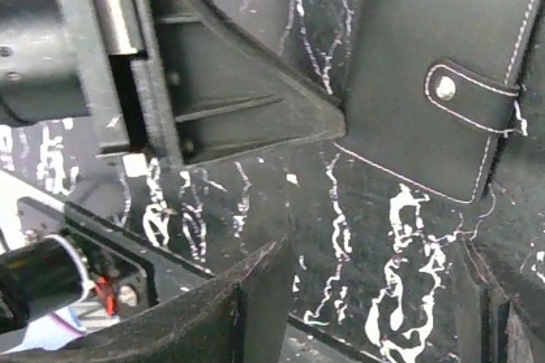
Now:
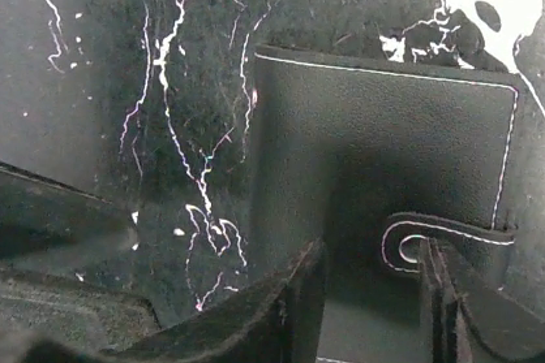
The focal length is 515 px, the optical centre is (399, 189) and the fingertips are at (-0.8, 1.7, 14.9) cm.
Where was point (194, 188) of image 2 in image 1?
[322, 81]
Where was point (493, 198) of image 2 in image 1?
[508, 60]
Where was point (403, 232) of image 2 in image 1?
[441, 74]
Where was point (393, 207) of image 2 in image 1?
[436, 56]
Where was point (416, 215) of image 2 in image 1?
[451, 63]
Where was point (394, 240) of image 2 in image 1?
[436, 80]
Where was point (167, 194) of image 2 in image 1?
[310, 87]
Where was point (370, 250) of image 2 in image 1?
[420, 85]
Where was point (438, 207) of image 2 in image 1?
[466, 59]
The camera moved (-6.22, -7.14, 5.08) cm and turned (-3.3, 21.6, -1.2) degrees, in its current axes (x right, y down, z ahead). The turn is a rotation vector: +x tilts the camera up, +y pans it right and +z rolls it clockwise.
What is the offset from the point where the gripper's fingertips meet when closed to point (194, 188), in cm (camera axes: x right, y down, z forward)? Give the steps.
In image 1: (322, 81)
Lens distortion: small
With the camera's turn undone = (322, 81) rotated by (3.3, -21.6, 1.2) degrees = (100, 27)
Shift in y = 27 - 188 = -161 px
Pixels from centre = 27 - 189 = -162 px
Depth = (focal length * move down - pixels from centre * move ahead) / shift = (515 * (-7.14) - (-162) * 5.08) / (-161) = (-3677.1 - (-822.96)) / (-161) = -2854.14 / (-161) = 17.7 cm
Right of the camera = (x - centre x) * depth / focal length = (194 - 399) * 17.7 / 515 = -7.0 cm
Down from the camera = (y - centre y) * depth / focal length = (188 - 189) * 17.7 / 515 = 0.0 cm
From the fingertips = (right, down, depth) - fingertips = (-7.0, 0.0, 17.7) - (-0.8, 1.7, 14.9) = (-6.2, -1.7, 2.8) cm
Would closing now pinch that exact spot? no
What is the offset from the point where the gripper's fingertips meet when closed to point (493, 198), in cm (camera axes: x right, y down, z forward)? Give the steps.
In image 1: (508, 60)
Lens distortion: small
With the camera's turn undone = (508, 60) rotated by (3.3, -21.6, 1.2) degrees = (315, 29)
Shift in x = 315 - 493 = -178 px
Pixels from centre = 315 - 399 = -84 px
Depth = (focal length * move right - pixels from centre * move ahead) / shift = (515 * (-6.22) - (-84) * 5.08) / (-178) = (-3203.3 - (-426.72)) / (-178) = -2776.58 / (-178) = 15.6 cm
Right of the camera = (x - centre x) * depth / focal length = (493 - 399) * 15.6 / 515 = 2.8 cm
Down from the camera = (y - centre y) * depth / focal length = (198 - 189) * 15.6 / 515 = 0.3 cm
From the fingertips = (right, down, depth) - fingertips = (2.8, 0.3, 15.6) - (-0.8, 1.7, 14.9) = (3.6, -1.4, 0.7) cm
Would closing now pinch that exact spot? maybe
